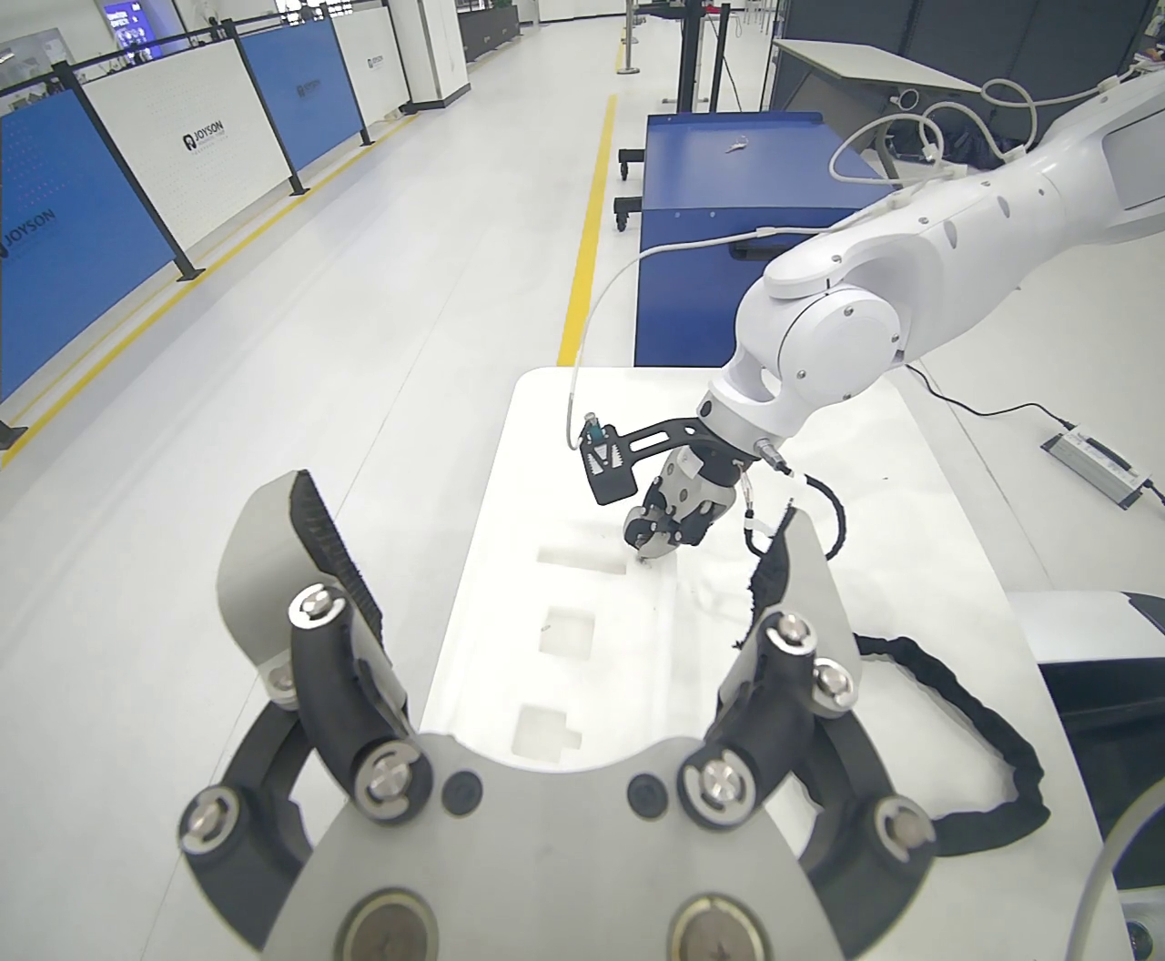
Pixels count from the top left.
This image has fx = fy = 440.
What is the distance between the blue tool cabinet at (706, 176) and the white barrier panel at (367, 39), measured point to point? ~549.5cm.
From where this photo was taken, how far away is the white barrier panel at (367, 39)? ~395.0cm.
